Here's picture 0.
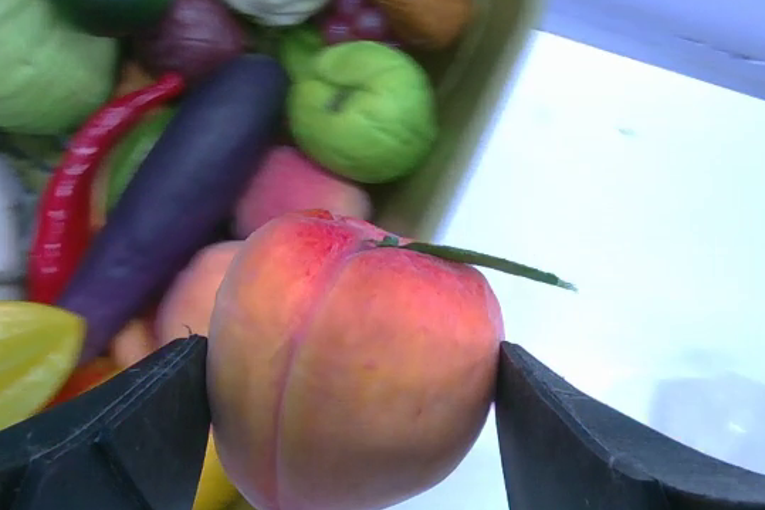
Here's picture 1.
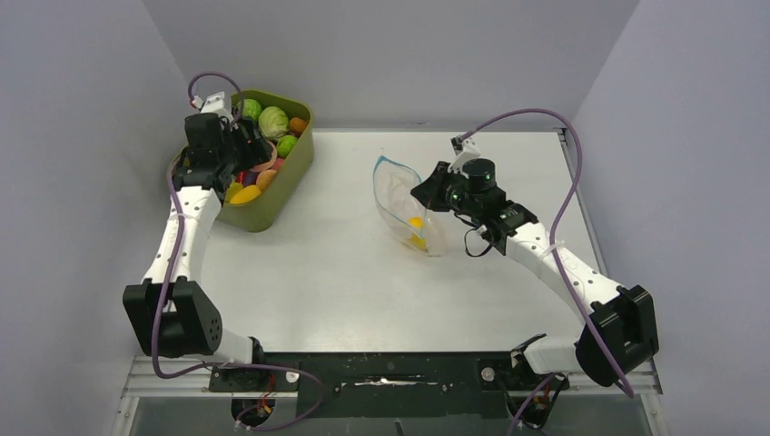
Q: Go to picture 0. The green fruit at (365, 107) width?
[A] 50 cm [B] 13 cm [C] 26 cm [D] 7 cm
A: D
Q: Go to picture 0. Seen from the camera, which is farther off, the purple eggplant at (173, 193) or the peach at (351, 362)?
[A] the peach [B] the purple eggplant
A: B
